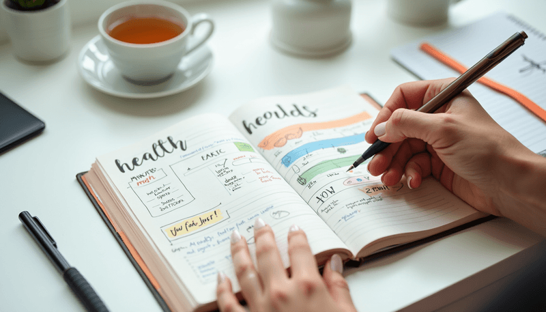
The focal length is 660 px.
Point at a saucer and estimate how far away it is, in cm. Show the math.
Pixel: (124, 89)
Edges: (78, 69), (206, 75)
Span in the image = √((206 - 78)² + (75 - 69)²) = 128 px
Actual span ≈ 14.6 cm
Distance = focal length · actual span / span in the image = 660 · 14.6 / 128 = 75.3 cm
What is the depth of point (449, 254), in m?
0.564
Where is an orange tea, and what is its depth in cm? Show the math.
Pixel: (146, 30)
Edges: (109, 33), (183, 29)
Span in the image = √((183 - 109)² + (33 - 29)²) = 74 px
Actual span ≈ 8.3 cm
Distance = focal length · actual span / span in the image = 660 · 8.3 / 74 = 74.0 cm
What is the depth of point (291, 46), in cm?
81.4
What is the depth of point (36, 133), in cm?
67.1
